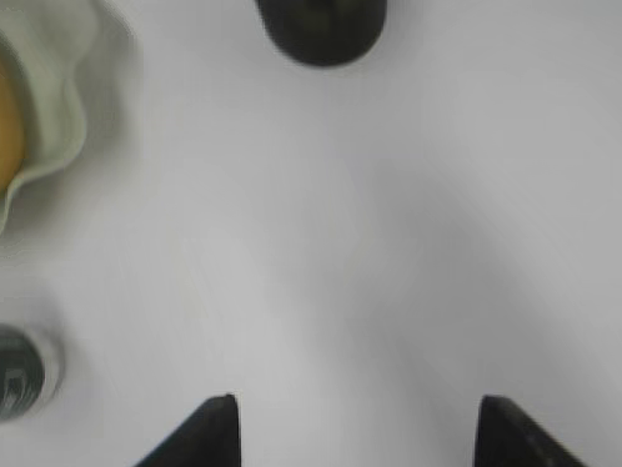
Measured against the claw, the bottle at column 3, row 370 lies left.
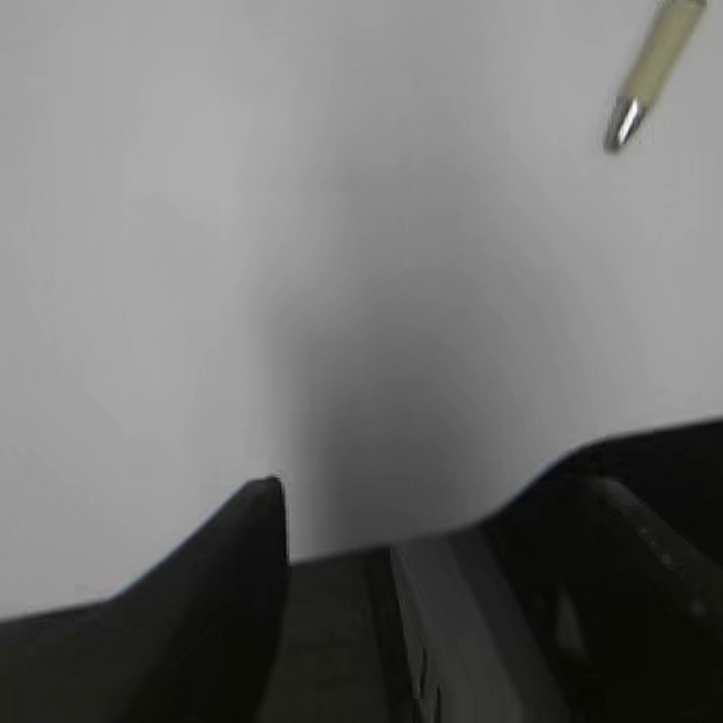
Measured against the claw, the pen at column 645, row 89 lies right.
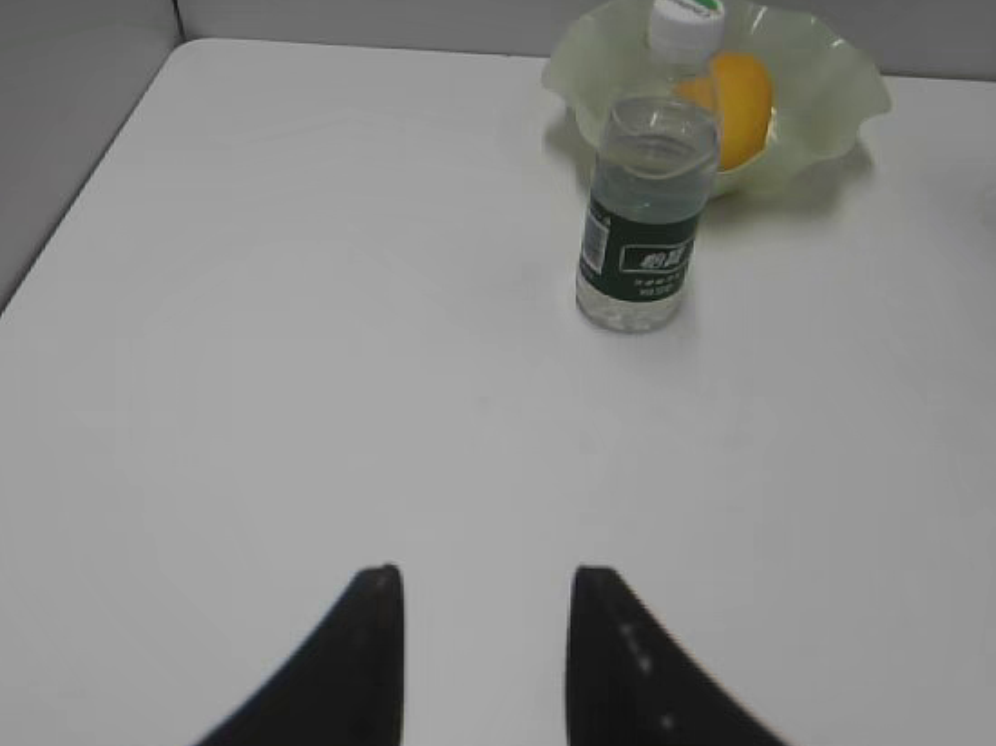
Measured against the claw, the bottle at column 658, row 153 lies right.
